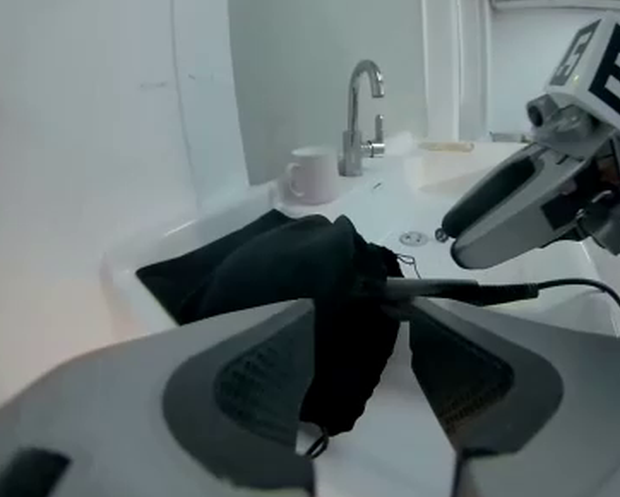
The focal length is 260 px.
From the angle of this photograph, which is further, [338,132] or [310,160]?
[338,132]

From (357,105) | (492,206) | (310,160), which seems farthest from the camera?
(357,105)

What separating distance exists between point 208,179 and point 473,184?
69.5cm

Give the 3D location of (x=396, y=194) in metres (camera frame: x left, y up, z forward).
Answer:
(-0.222, 0.134, 0.633)

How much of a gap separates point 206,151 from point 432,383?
1.301 feet

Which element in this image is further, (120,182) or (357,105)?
(357,105)

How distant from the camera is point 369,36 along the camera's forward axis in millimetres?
768

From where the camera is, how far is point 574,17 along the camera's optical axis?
5.188 ft

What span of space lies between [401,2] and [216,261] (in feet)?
4.905

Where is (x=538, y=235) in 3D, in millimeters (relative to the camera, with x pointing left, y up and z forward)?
(-137, -1, 122)

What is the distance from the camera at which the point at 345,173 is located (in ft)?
1.909

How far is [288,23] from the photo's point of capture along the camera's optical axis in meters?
0.505

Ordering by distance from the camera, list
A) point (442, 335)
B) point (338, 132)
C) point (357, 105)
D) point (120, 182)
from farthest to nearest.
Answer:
1. point (338, 132)
2. point (357, 105)
3. point (120, 182)
4. point (442, 335)

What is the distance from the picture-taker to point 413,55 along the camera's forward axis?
1126mm

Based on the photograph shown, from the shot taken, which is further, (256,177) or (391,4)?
(391,4)

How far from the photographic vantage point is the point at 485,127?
2431 millimetres

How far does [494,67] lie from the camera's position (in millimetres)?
2707

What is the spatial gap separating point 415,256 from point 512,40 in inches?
181.56

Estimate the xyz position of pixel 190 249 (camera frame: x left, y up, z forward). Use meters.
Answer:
(0.167, -0.006, 0.366)

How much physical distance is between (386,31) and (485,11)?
2.869m

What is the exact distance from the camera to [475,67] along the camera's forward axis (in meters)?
1.733

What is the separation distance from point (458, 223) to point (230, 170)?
352 millimetres

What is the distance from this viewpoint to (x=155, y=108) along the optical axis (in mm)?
295
